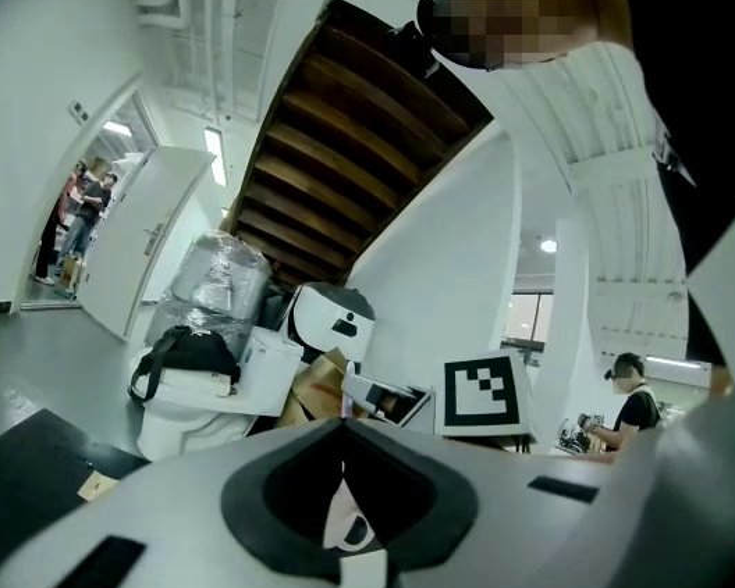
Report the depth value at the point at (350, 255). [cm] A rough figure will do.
217

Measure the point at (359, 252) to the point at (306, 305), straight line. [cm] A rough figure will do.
101

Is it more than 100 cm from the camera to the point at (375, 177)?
Yes.

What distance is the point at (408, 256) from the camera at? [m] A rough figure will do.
1.64

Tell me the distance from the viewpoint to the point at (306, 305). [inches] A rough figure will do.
49

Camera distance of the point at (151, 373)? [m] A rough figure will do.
0.45

